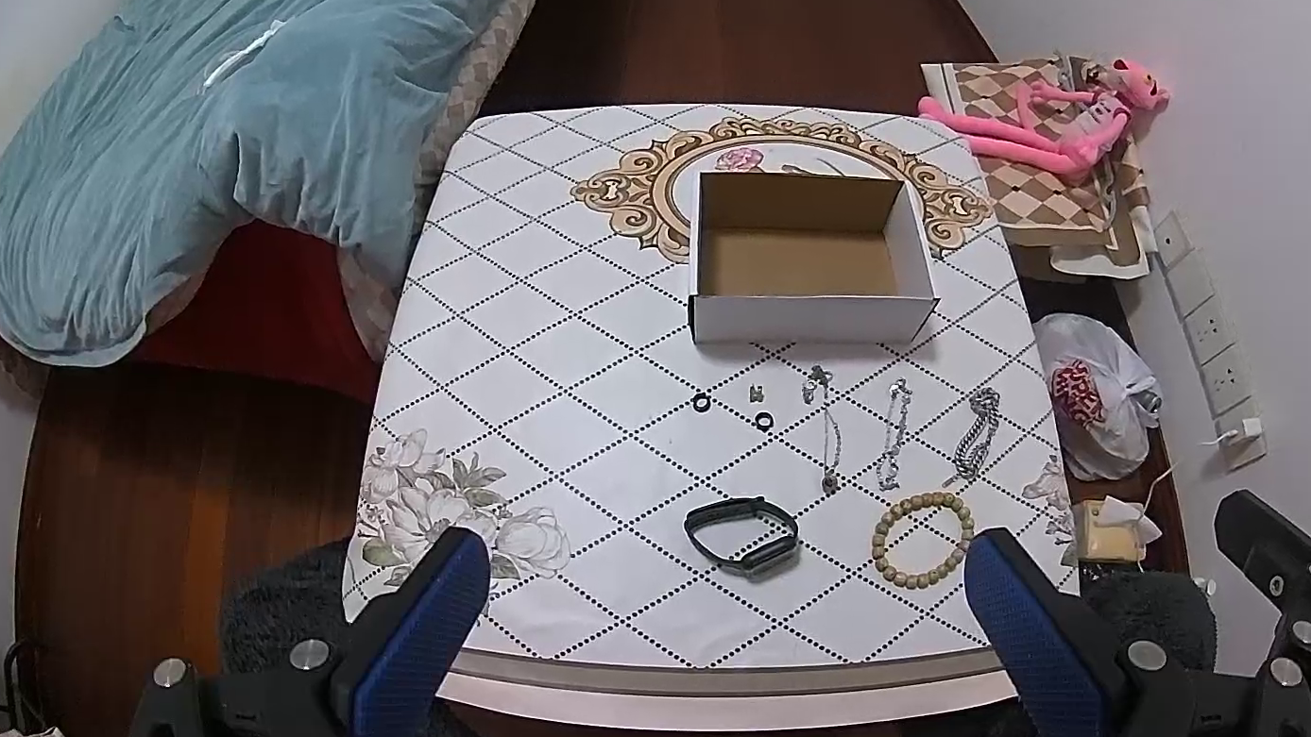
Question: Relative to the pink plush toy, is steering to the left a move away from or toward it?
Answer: Away from.

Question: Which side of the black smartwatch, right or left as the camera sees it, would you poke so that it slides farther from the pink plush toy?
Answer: Right.

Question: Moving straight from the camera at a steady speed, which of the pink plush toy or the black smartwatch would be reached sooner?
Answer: The black smartwatch.

